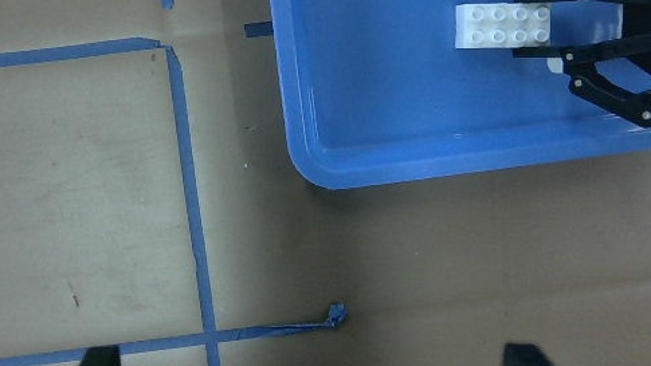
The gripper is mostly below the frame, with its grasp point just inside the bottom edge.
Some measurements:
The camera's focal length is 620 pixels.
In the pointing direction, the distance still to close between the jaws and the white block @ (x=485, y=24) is 307 mm.
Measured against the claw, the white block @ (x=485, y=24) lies right.
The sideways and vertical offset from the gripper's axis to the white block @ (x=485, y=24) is 144 mm to the right and 99 mm up.
